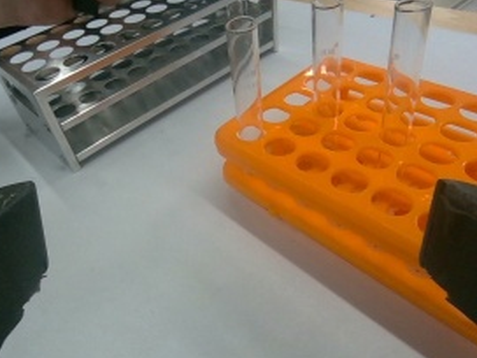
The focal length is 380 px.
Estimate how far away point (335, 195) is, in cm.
18.4
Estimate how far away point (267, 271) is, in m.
0.216
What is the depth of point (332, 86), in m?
0.214
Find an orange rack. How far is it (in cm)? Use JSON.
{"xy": [342, 183], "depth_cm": 19.7}
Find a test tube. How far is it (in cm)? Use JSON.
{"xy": [412, 9], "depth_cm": 16.5}
